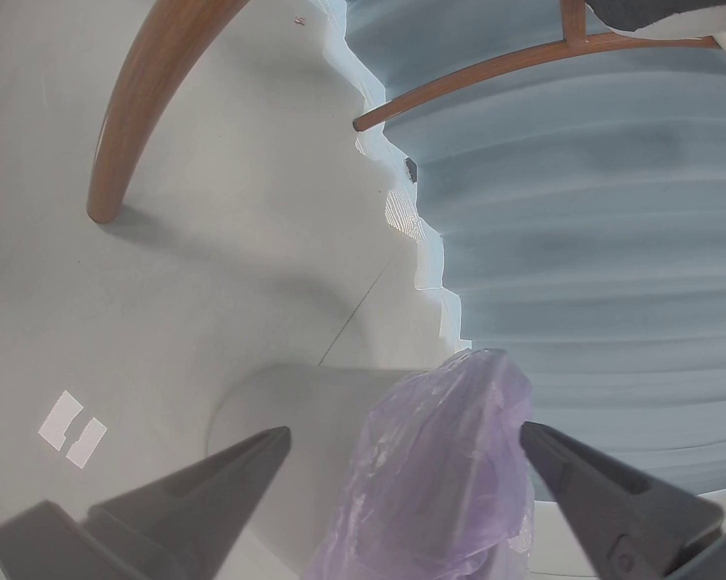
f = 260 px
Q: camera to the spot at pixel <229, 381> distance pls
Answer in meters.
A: Roughly 0.249 m
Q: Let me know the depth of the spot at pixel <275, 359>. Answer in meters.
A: Roughly 0.295 m
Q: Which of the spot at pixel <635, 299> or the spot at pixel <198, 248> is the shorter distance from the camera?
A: The spot at pixel <198, 248>
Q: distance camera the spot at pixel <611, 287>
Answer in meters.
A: Roughly 0.446 m
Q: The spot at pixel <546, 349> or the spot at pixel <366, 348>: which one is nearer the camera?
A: The spot at pixel <366, 348>
